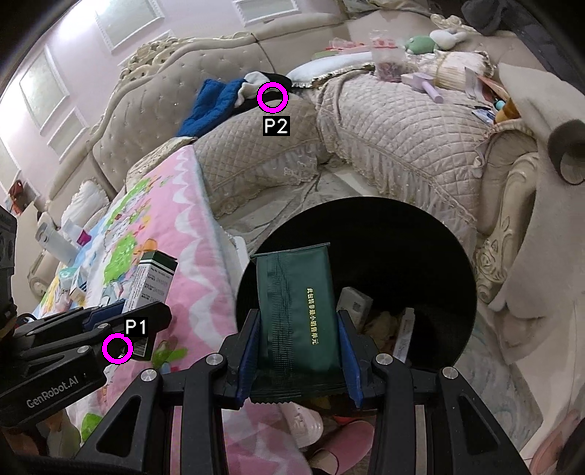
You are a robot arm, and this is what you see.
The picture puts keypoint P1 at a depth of eighty-seven millimetres.
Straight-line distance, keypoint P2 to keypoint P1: one thousand two hundred eighty-six millimetres.
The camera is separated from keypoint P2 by nine hundred eighty-two millimetres.
